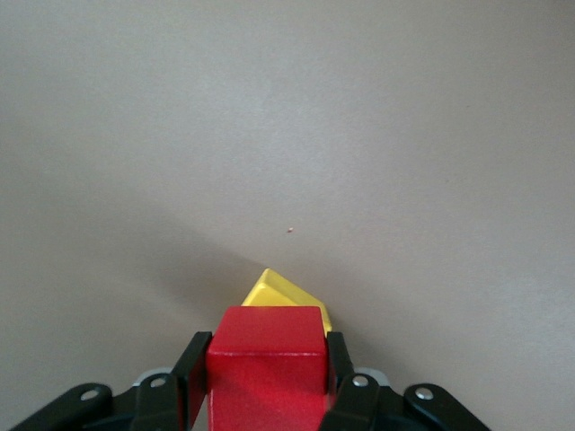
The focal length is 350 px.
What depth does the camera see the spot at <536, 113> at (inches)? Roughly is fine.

9 inches

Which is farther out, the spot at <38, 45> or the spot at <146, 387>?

the spot at <38, 45>

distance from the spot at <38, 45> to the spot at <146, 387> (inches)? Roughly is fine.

10 inches

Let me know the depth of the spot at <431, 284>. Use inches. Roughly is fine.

10 inches

